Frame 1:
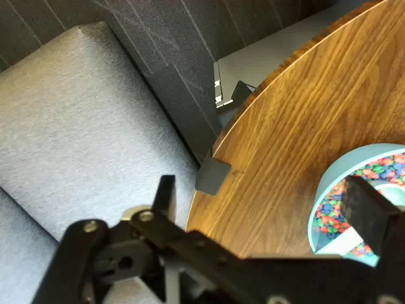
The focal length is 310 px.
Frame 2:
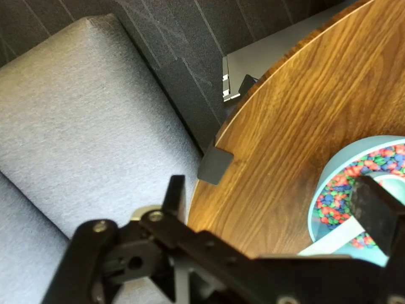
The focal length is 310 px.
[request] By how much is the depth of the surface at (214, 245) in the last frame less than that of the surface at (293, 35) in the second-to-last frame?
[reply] 90.0 centimetres
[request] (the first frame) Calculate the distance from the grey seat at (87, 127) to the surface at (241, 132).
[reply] 76.3 centimetres
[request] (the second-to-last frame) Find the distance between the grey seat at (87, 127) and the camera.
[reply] 98.5 centimetres
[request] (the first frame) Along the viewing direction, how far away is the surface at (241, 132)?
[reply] 34.3 centimetres
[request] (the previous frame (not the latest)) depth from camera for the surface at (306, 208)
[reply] 39.1 centimetres
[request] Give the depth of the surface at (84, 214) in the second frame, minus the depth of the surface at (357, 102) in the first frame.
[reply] 85.3 centimetres
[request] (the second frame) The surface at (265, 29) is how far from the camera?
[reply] 117.5 centimetres
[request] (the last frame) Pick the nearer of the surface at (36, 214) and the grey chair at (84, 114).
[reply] the grey chair at (84, 114)
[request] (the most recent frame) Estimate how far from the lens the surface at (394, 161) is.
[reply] 31.3 centimetres
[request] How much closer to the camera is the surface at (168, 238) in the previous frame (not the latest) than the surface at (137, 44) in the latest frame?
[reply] 113.9 centimetres
